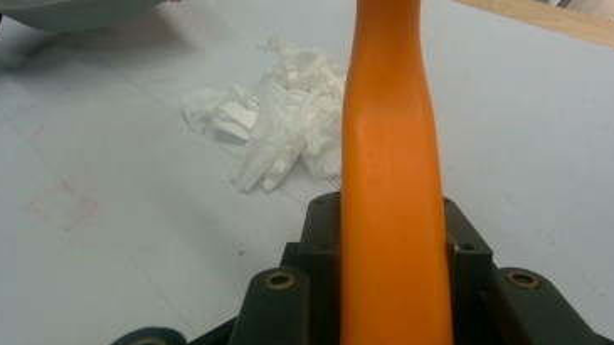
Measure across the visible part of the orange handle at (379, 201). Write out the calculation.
Real size ≈ 2.2 cm
Endpoints: (342, 201), (441, 201)
Size in pixels = 441 - 342 = 99 px
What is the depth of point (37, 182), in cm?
25.1
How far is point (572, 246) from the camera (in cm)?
20.5
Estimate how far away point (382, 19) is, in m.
0.097
